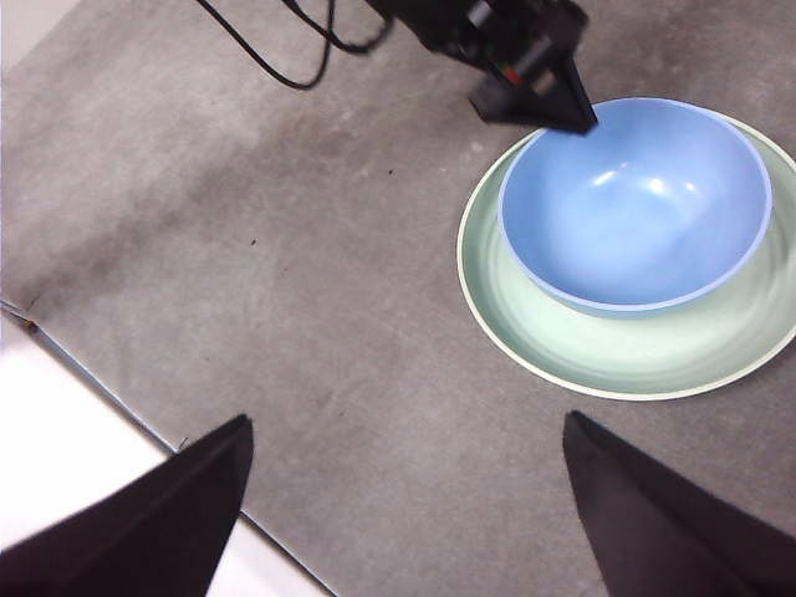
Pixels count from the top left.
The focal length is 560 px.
The TCP must translate sideways to align with the bowl at (634,199), by 5.8 inches to the right.
The TCP must translate sideways to align with the plate at (622,355), by 4.8 inches to the right.
The camera is separated from the plate at (622,355) by 12.7 inches.
The forward offset of the bowl at (634,199) from the gripper's fingertips along the tool axis is 10.2 inches.
